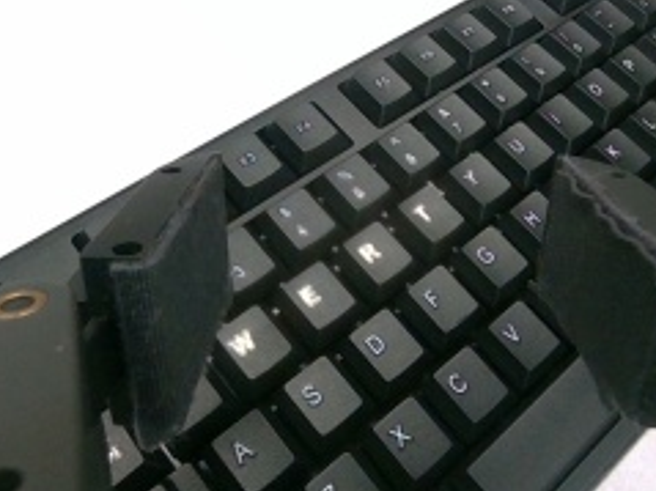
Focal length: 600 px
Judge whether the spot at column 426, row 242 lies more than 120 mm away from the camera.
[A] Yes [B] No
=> A
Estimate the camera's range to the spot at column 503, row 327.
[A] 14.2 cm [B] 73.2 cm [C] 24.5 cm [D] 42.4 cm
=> A
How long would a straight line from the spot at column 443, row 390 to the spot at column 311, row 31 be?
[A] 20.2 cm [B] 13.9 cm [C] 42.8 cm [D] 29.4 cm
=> B
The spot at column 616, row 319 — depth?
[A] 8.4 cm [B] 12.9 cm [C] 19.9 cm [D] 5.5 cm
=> A
